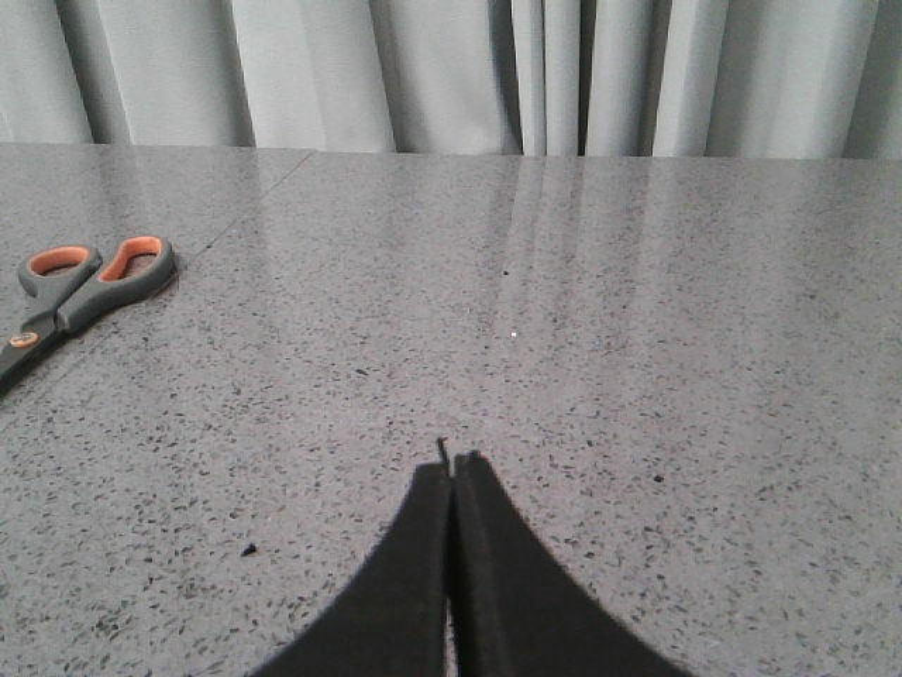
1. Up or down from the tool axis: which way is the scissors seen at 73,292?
It's down.
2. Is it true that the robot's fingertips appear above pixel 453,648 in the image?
Yes.
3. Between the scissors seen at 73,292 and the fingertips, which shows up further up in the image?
In the image, the scissors seen at 73,292 appears further up.
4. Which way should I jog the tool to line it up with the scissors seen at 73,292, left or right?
The answer is left.
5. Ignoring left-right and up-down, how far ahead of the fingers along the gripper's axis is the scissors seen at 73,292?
About 23.3 cm along the axis.
